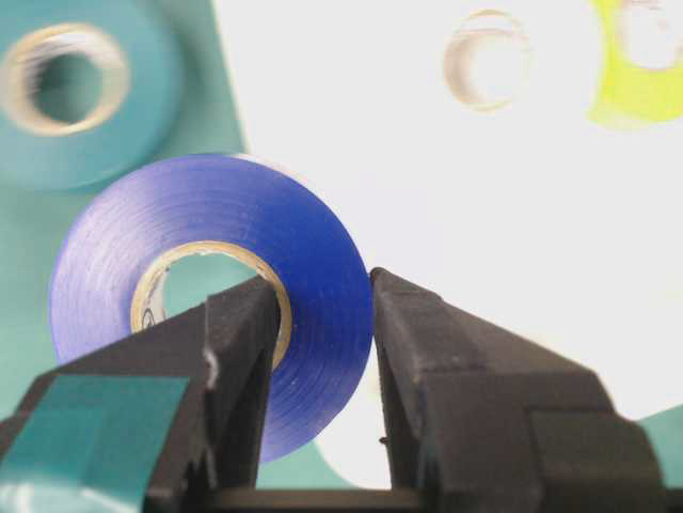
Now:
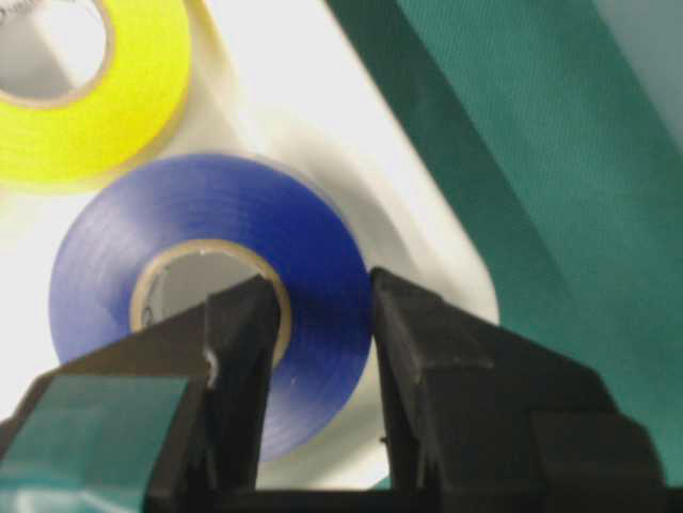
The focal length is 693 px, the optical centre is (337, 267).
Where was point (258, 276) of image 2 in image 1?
moved
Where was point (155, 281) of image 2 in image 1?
moved
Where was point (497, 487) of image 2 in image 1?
on the gripper
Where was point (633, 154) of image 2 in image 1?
out of view
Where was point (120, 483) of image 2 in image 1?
on the gripper
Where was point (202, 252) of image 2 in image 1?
moved
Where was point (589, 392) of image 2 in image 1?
on the gripper
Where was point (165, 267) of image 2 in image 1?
moved
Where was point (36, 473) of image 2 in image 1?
on the gripper
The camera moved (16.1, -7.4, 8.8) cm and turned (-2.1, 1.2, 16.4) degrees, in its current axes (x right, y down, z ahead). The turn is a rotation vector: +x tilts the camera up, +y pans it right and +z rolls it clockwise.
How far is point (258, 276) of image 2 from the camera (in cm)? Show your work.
Match in image 1: it moved, so can't triangulate
Depth: about 14.7 cm
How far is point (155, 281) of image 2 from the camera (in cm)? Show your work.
Match in image 1: it moved, so can't triangulate
Depth: about 14.7 cm
